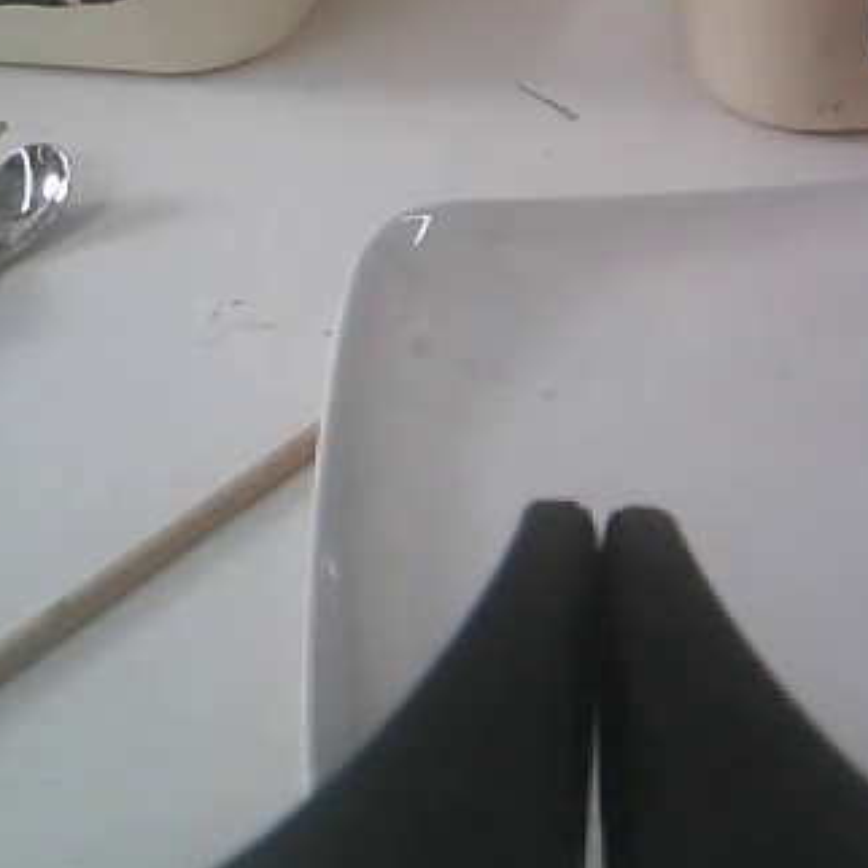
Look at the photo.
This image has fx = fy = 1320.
> Find the gripper displacement, left-right and up-down in the camera view, that aligns it with the chopstick located at (76, 610). [centimeters] Reply in plain English.
I'd say 11.9 cm left and 11.9 cm down.
> How far away along the pointing direction is the chopstick located at (76, 610) from the gripper fingertips (centimeters)? Reply in plain English.
That'd be 16.3 cm.
